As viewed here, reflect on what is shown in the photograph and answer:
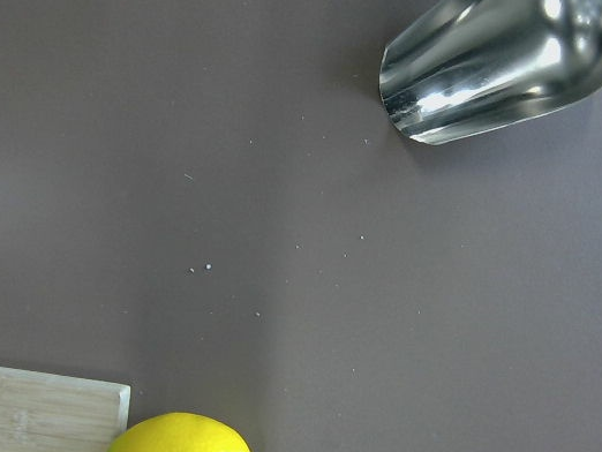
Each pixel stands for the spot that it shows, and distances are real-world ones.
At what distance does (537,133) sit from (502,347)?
143mm

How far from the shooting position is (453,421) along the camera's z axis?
0.349m

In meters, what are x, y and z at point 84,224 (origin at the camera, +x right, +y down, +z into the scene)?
(-0.143, -0.001, 0.360)

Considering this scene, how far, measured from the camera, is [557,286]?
343mm

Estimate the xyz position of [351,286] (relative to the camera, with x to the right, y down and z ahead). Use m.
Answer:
(0.033, 0.040, 0.350)

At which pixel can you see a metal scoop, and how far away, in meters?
(508, 42), 0.314 meters

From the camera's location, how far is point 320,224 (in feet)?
1.151

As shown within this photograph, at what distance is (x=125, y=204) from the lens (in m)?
0.358

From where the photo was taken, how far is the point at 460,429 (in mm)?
349

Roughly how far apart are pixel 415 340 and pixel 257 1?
24.6 centimetres

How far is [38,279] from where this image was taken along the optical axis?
1.188 feet

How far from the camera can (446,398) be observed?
349 mm

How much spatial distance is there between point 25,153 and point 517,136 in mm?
324

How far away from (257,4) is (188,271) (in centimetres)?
18.2

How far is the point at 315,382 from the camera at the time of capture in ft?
1.160
